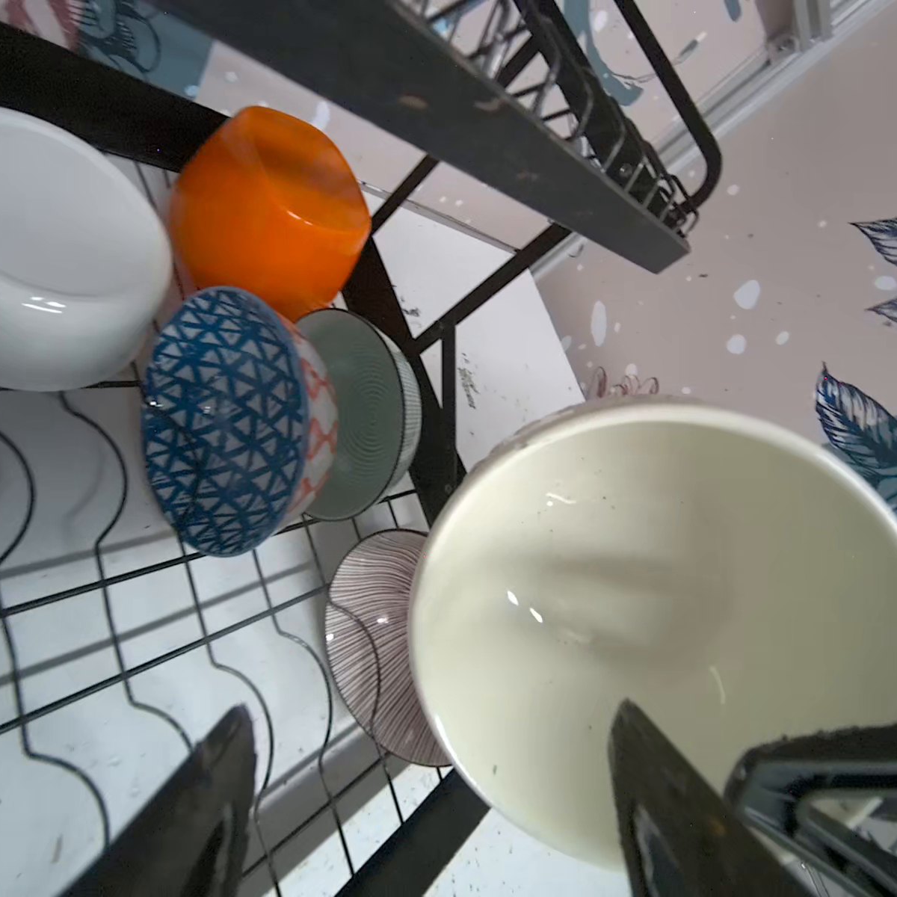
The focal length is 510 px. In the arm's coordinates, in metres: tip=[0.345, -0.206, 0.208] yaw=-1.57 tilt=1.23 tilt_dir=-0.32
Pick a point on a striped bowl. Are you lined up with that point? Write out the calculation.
Striped bowl: at (368, 621)
Going straight down, the gripper lands at: (109, 793)
Error right in the image ≈ 0.107 m
Error up in the image ≈ 0.082 m
Image right, in the arm's axes = (cos(yaw), sin(yaw)) = (cos(-1.57), sin(-1.57)) = (0.001, -1.000)
Image up, in the arm's axes = (-sin(yaw), cos(yaw)) = (1.000, 0.001)
Move = error right · image right + error up · image up = 0.107 · (0.001, -1.000) + 0.082 · (1.000, 0.001) = (0.082, -0.107) m
Target = tip + move = (0.345, -0.206) + (0.082, -0.107) = (0.427, -0.313) m
Length of the move = √(0.082² + (-0.107)²) = 0.135 m
Lined up (within 0.02 m)? 0.135 ≥ 0.02, so no
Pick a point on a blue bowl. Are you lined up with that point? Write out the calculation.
Blue bowl: at (220, 419)
Going straight down, the gripper lands at: (109, 793)
Error right in the image ≈ -0.006 m (measured in the arm's xy plane; from this camera angle, the point appears right of the landing spot)
Error up in the image ≈ 0.162 m
Image right, in the arm's axes = (cos(yaw), sin(yaw)) = (cos(-1.57), sin(-1.57)) = (0.001, -1.000)
Image up, in the arm's axes = (-sin(yaw), cos(yaw)) = (1.000, 0.001)
Move = error right · image right + error up · image up = -0.006 · (0.001, -1.000) + 0.162 · (1.000, 0.001) = (0.162, 0.006) m
Target = tip + move = (0.345, -0.206) + (0.162, 0.006) = (0.507, -0.200) m
Length of the move = √(0.162² + 0.006²) = 0.162 m
Lined up (within 0.02 m)? 0.162 ≥ 0.02, so no
